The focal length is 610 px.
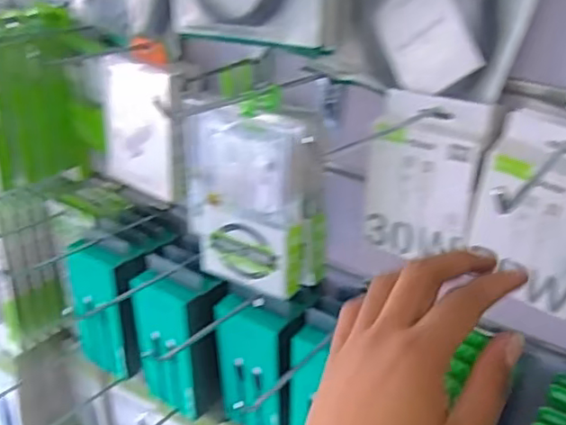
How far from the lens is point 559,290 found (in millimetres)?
397

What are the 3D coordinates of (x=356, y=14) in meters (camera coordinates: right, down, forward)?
(0.055, -0.148, 0.456)

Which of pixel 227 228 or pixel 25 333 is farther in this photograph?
pixel 25 333

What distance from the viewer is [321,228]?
18.86 inches

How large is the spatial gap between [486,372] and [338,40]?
0.281 meters

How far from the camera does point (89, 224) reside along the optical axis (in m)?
0.686

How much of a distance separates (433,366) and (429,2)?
0.837 ft

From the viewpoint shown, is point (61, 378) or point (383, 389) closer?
point (383, 389)

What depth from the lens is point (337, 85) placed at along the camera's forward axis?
514mm

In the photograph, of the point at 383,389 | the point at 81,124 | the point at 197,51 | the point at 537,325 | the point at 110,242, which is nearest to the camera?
the point at 383,389

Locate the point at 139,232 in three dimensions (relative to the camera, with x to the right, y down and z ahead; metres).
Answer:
(-0.157, 0.022, 0.677)

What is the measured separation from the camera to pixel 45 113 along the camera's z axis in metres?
0.681

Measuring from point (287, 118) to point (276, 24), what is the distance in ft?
0.266

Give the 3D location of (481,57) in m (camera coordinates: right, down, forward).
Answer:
(0.134, -0.105, 0.408)

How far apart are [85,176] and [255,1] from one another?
15.10 inches

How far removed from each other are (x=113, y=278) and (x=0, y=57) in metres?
0.246

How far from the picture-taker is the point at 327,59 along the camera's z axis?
19.24 inches

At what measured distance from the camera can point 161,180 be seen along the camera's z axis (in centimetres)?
60.2

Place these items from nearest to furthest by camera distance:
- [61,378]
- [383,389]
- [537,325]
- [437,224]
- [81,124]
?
1. [383,389]
2. [437,224]
3. [537,325]
4. [81,124]
5. [61,378]

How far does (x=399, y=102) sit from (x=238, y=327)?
0.263 metres

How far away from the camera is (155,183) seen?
24.02 inches

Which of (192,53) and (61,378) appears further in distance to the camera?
(61,378)

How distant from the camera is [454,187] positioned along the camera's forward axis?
0.421 m
